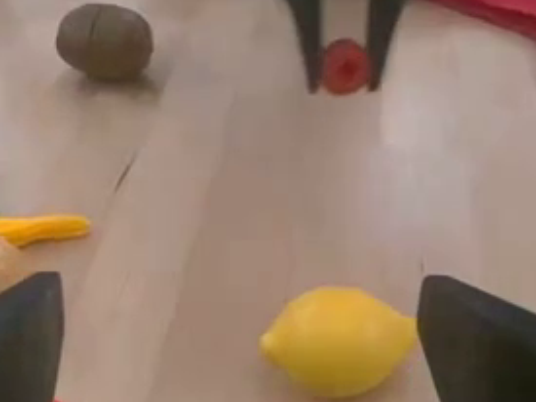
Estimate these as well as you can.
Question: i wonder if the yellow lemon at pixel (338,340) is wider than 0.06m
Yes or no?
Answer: no

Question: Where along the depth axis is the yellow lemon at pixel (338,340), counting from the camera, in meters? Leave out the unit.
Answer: 0.238

